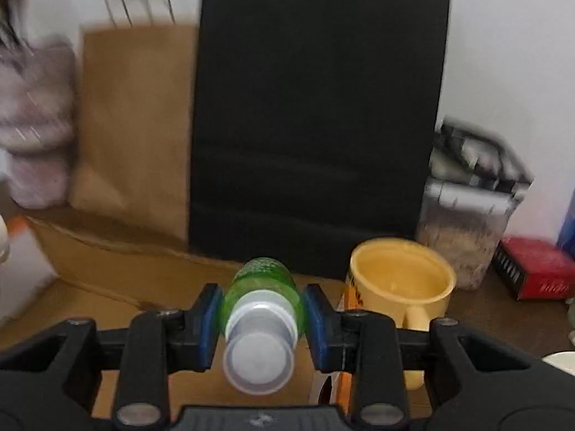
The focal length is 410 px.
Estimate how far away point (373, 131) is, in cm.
39.0
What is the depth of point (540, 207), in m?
0.479
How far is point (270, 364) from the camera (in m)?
0.108
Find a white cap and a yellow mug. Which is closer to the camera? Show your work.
White cap: at (262, 328), depth ≈ 11.2 cm
Yellow mug: at (401, 280), depth ≈ 37.1 cm
Depths: 11.2 < 37.1
Closer to the camera: white cap
